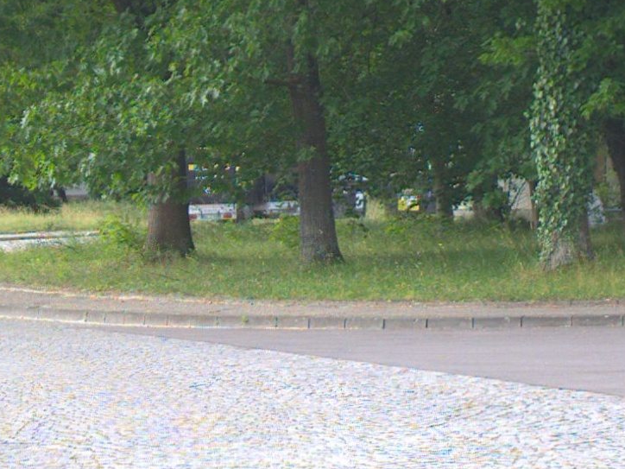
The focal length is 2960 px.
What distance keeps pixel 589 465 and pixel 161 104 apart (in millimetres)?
21307

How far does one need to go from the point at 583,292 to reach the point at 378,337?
13.9 ft

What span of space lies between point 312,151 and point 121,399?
23.6 meters

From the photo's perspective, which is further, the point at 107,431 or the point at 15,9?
the point at 15,9

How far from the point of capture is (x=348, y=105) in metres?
38.1

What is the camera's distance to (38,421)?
1867 centimetres

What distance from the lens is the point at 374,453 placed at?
1617cm

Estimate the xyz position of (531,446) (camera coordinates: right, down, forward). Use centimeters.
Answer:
(118, 114, 1610)

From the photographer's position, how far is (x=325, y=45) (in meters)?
35.2

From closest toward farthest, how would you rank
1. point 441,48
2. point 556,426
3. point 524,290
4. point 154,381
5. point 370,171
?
point 556,426 → point 154,381 → point 524,290 → point 441,48 → point 370,171

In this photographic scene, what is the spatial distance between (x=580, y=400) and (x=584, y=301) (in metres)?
11.6

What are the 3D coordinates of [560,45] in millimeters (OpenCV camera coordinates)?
(2737, -2078, 32948)

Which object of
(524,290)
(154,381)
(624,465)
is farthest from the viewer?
(524,290)

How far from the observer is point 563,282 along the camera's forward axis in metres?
31.7

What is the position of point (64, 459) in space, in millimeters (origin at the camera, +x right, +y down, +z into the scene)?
(-1374, 1238, 16345)

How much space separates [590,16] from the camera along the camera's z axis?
32894 millimetres

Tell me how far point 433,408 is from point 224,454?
9.05 feet

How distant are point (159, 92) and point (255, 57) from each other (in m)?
2.71

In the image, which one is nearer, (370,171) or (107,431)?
(107,431)

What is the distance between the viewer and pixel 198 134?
120 feet

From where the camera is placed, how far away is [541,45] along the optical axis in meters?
33.0

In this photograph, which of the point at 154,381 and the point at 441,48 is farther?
the point at 441,48

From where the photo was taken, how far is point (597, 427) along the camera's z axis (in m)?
16.8
